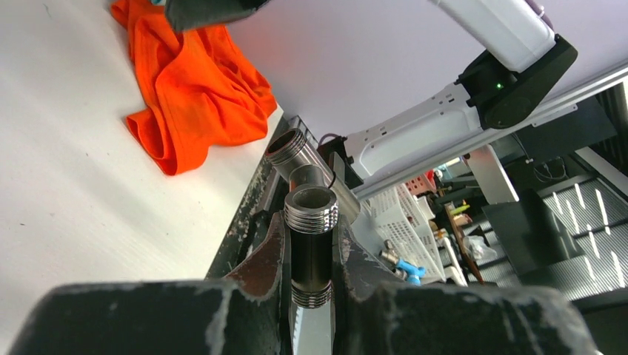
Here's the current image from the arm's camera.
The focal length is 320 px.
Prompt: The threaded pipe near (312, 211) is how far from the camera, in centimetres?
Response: 11.1

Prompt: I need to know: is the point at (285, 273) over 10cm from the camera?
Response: Nope

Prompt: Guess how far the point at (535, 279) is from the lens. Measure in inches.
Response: 141.8

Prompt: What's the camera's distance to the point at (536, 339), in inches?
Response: 1.2

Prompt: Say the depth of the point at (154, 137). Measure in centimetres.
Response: 37.4

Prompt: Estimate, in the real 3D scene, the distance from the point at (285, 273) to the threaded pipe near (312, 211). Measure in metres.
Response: 0.033

